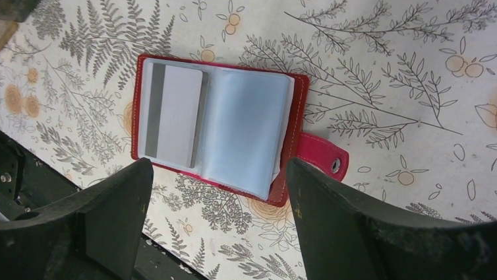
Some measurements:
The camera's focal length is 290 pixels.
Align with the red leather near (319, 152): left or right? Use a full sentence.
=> Relative to the end effector, the red leather near (319, 152) falls on the right.
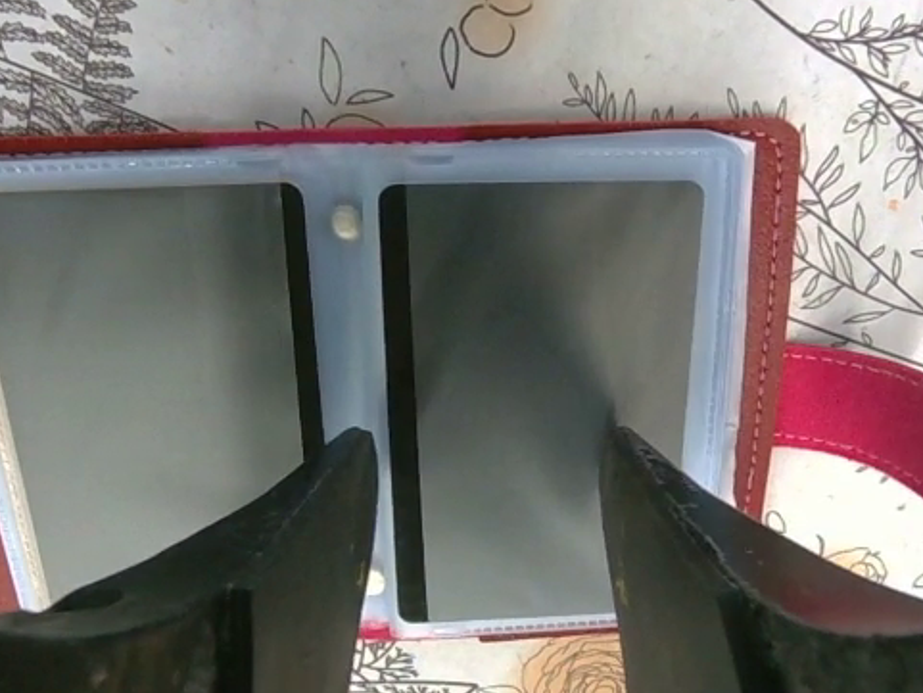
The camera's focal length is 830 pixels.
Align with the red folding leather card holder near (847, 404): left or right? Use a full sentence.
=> Relative to the end effector, the red folding leather card holder near (847, 404) falls on the right.
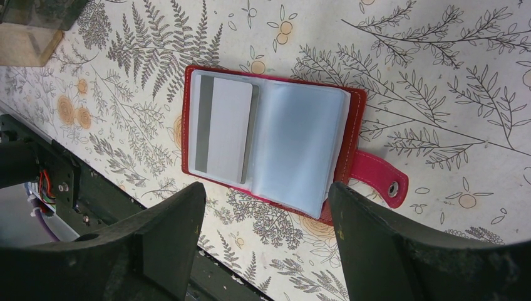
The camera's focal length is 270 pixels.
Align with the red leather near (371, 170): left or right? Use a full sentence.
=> Relative to the end effector, the red leather near (371, 170) falls on the right.
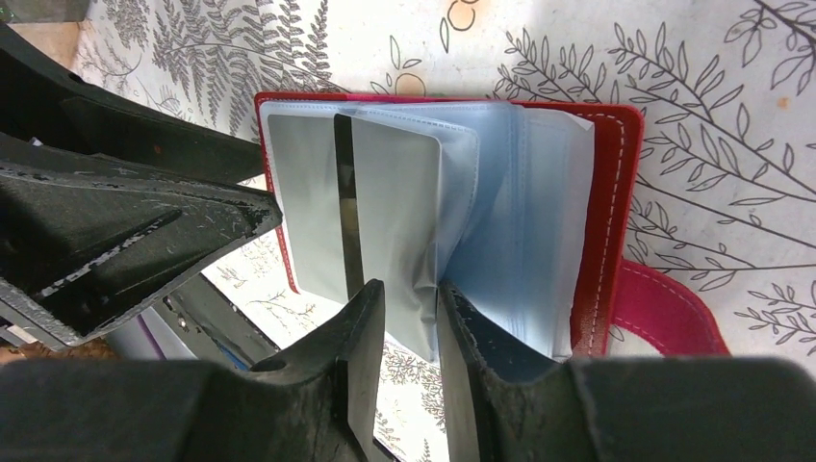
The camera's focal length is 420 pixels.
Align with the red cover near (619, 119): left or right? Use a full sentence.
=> Relative to the end effector, the red cover near (619, 119) falls on the right.
